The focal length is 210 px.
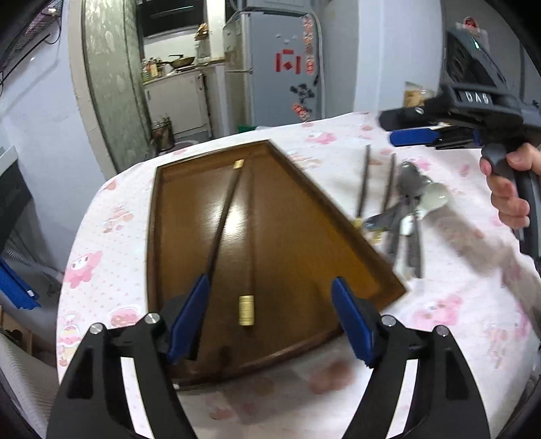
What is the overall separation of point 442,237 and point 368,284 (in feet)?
0.461

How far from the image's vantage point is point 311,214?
20.4 centimetres

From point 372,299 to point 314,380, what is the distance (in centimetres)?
7.3

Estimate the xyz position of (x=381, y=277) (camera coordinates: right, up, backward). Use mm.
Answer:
(86, -41, -137)

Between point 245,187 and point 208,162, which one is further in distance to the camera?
point 208,162

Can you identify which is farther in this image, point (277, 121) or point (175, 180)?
point (277, 121)

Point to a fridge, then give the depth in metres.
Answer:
(271, 68), 0.759 metres

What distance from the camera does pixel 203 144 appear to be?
37.3 cm

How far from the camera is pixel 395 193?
0.245m

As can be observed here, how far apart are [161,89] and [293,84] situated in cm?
152.9

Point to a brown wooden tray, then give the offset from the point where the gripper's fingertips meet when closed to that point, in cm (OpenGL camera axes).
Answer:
(304, 215), offset (3.6, 4.2, -7.3)

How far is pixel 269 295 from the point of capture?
147mm

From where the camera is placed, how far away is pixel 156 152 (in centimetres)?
172.2

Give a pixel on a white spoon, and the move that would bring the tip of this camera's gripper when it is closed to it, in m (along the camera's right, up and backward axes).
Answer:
[436,199], offset (0.235, 0.068, -0.088)

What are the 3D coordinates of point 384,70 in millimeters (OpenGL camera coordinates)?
(570, 757, -692)

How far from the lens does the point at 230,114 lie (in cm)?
118.1

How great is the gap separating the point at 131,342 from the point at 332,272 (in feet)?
0.475

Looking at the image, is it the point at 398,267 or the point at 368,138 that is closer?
the point at 398,267

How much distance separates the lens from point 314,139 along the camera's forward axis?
1.204 feet

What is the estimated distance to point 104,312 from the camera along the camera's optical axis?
13.7 centimetres
